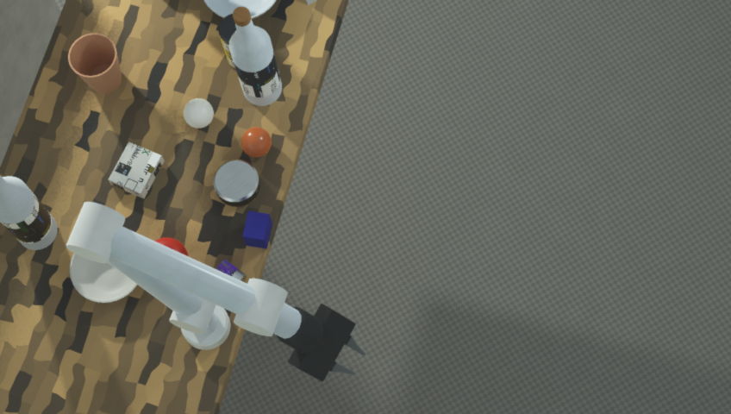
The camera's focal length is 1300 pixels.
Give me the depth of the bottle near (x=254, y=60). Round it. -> 2.3 metres
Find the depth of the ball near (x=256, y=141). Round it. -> 2.4 metres
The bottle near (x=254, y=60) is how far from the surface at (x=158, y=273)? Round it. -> 0.5 metres
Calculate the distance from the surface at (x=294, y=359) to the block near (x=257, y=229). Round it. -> 0.3 metres
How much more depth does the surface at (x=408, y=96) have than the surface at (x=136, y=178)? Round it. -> 1.1 metres
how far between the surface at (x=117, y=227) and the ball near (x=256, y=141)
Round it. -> 0.5 metres
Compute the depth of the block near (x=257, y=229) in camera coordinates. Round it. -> 2.4 metres
